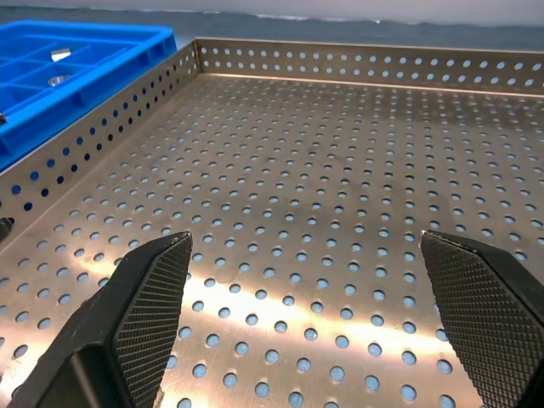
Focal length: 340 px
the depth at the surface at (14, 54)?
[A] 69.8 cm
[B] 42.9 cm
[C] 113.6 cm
B
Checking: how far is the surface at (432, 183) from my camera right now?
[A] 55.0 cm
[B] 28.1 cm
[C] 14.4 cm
B
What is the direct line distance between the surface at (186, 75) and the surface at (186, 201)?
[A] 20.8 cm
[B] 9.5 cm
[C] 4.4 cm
A
